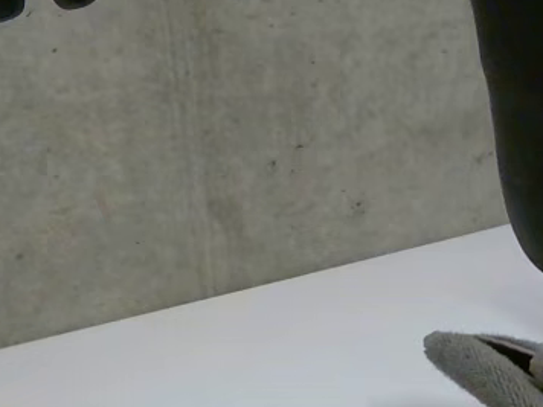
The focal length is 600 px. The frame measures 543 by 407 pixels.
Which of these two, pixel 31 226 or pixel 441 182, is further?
pixel 441 182

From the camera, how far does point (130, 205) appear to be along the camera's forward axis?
686 mm

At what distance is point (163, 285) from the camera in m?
0.72

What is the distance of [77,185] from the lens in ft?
2.16

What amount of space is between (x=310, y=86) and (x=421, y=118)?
0.562 ft

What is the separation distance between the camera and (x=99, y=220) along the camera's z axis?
2.223ft

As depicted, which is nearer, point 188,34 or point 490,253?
point 188,34

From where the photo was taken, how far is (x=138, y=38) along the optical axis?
64.7 centimetres

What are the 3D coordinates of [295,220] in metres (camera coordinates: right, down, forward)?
(0.029, 0.020, 0.770)

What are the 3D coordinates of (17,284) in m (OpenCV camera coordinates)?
(-0.282, 0.090, 0.660)

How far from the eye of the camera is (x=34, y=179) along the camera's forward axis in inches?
25.20

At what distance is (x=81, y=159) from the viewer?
0.65m

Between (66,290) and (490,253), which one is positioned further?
(490,253)

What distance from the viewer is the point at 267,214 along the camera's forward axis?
75.5cm

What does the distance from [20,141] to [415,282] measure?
19.13 inches

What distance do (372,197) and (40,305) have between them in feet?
1.43

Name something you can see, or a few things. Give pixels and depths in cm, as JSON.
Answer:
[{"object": "grey wall", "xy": [134, 180], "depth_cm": 68.3}]

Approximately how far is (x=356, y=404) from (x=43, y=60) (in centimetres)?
46.0
